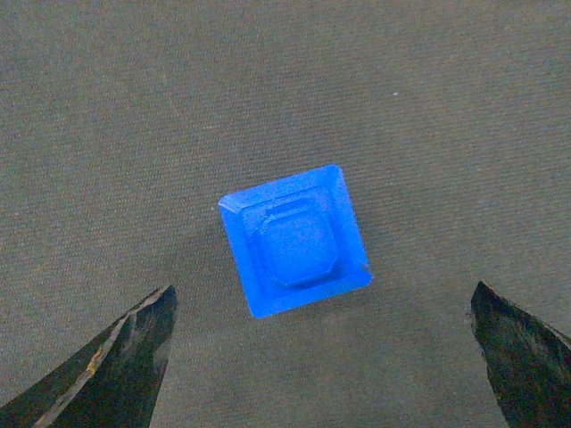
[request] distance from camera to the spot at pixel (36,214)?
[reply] The spot at pixel (36,214) sits about 19 centimeters away.
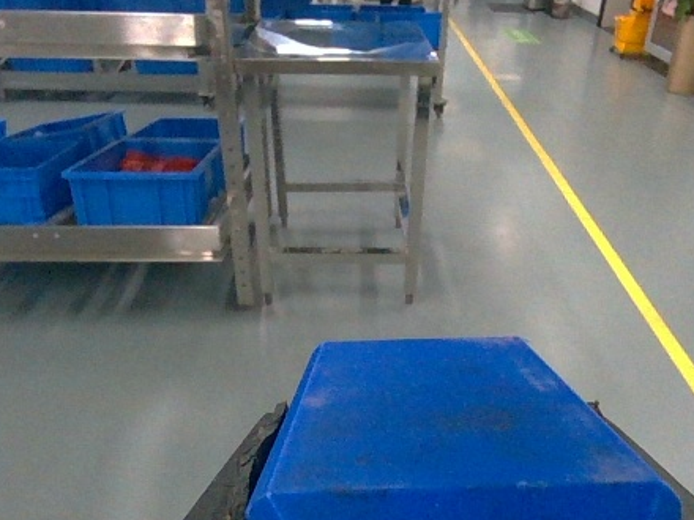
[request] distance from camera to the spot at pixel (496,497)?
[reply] The spot at pixel (496,497) sits about 6 centimeters away.
